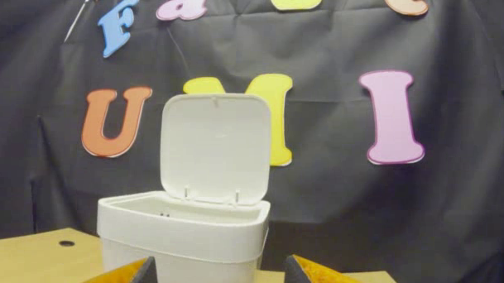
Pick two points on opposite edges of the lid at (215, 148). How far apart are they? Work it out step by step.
True size ≈ 19.1 cm
Edges: (160, 146), (269, 150)
Apparent size = √((269 − 160)² + (150 − 146)²) = 109 px
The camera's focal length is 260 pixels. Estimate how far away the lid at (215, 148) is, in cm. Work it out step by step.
Distance = focal length × true size / apparent size = 260 × 19.1 / 109 = 45.6 cm
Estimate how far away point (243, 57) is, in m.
0.81
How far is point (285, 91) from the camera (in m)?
0.75
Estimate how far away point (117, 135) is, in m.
0.92
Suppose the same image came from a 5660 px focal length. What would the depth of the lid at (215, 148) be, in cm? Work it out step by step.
Distance = focal length × true size / apparent size = 5660 × 19.1 / 109 = 991.8 cm
